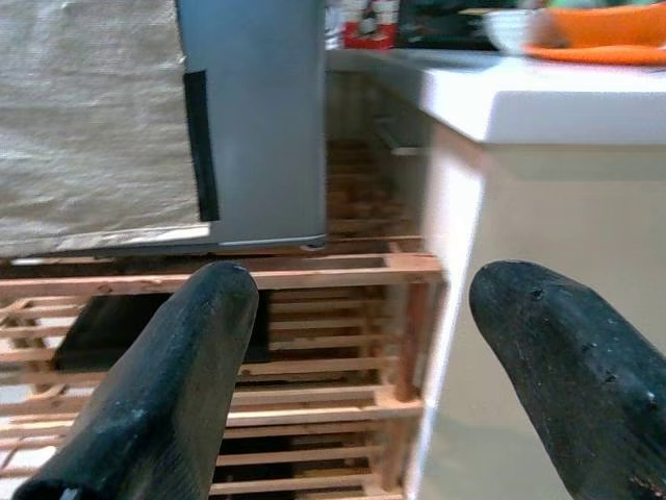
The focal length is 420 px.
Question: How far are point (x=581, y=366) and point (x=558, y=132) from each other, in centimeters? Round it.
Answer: 25

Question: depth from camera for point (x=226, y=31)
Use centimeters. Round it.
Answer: 29

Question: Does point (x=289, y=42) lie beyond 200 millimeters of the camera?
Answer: Yes.

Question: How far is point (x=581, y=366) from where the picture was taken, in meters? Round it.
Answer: 0.07

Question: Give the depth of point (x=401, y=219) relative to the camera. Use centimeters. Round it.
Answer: 51

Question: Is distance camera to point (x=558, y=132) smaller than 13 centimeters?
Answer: No.

